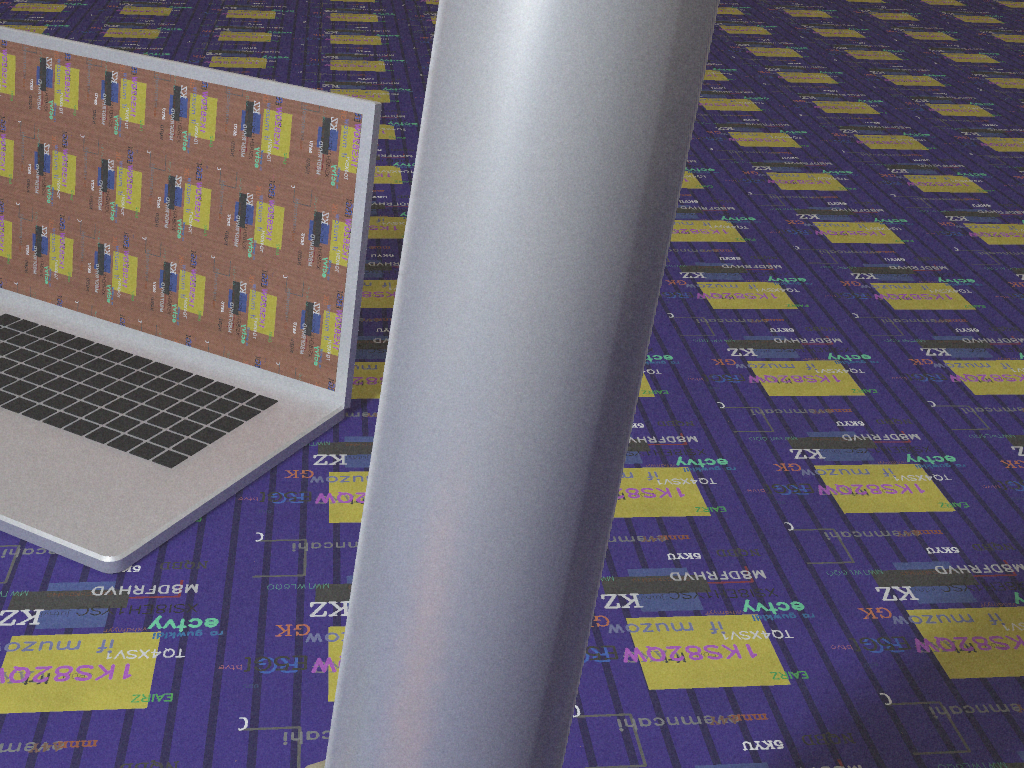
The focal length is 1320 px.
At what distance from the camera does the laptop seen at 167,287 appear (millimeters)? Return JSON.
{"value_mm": 979}

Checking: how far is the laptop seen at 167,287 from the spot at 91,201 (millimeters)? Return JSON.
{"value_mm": 92}

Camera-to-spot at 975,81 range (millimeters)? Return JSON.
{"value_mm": 2008}

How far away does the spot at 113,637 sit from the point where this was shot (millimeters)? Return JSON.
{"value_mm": 705}

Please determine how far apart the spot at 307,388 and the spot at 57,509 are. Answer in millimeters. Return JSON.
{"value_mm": 209}

